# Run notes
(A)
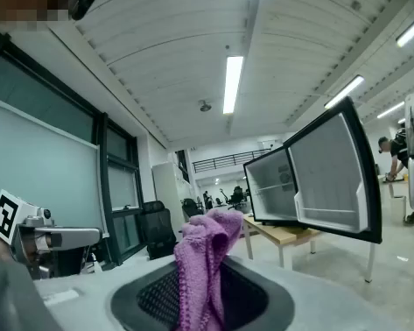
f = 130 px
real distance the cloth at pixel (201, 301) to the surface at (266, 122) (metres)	4.23
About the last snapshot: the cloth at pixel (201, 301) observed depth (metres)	0.06
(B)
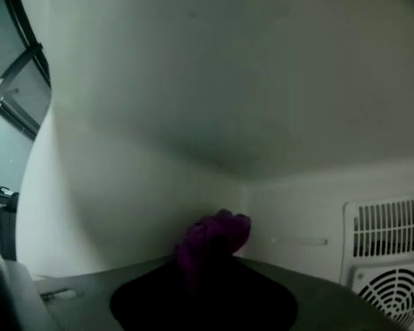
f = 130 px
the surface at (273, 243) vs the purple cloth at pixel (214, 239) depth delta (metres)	0.04
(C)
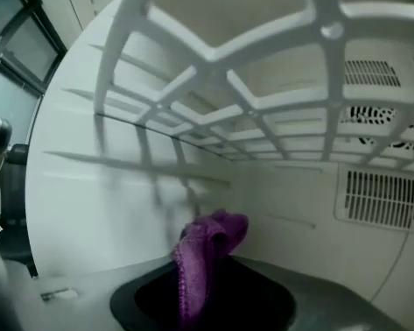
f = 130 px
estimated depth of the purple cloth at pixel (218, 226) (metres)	0.08
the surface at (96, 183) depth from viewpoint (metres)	0.07
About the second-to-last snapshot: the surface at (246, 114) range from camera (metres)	0.07
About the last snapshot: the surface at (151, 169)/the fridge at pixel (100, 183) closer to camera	fridge at pixel (100, 183)
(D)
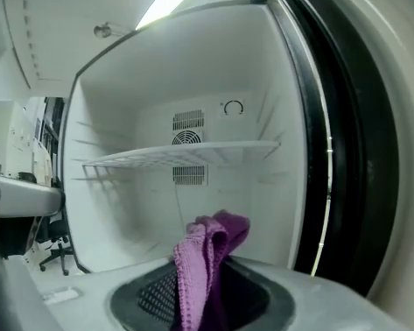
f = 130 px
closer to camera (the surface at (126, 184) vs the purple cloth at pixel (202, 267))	purple cloth at pixel (202, 267)
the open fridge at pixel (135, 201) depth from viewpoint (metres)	0.36
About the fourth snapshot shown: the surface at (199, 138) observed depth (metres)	0.33
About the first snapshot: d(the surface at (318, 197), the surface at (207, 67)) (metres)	2.15
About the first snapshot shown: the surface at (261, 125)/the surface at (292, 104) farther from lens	surface at (261, 125)
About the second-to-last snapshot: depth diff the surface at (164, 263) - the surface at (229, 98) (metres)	-0.10
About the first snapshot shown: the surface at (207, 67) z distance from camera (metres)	1.82
